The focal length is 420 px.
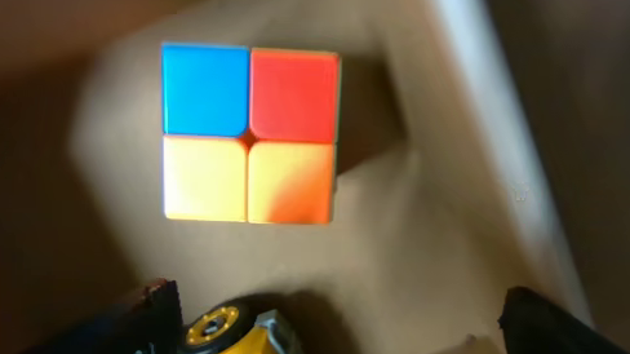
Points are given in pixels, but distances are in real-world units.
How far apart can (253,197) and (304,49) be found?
0.244 feet

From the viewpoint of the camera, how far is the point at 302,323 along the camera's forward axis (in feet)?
0.620

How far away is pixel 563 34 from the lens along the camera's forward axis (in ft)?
0.521

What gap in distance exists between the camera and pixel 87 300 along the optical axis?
0.188 m

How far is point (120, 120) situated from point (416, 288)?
142mm

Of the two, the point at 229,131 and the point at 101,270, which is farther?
the point at 101,270

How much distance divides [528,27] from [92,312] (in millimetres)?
219

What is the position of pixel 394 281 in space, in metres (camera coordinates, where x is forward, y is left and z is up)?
(0.183, -0.035, -0.045)

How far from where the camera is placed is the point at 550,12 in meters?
0.157

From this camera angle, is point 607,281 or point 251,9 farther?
point 607,281

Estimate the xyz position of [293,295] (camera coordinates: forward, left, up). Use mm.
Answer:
(186, 9, -52)

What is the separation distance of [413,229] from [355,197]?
29 mm

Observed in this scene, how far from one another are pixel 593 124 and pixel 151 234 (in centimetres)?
19.1

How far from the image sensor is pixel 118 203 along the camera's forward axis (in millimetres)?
178

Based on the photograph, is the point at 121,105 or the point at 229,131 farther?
the point at 121,105

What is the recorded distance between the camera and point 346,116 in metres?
0.167

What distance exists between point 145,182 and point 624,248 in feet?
0.689

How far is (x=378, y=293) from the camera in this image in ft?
0.606

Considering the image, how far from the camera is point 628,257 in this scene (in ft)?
0.592

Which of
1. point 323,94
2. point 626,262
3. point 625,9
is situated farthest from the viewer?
point 626,262

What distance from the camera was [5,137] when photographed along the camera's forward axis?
0.172 m

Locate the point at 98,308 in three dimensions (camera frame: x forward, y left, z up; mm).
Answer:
(189, 94, -57)

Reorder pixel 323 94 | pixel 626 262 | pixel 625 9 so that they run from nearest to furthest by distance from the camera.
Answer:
pixel 323 94 → pixel 625 9 → pixel 626 262
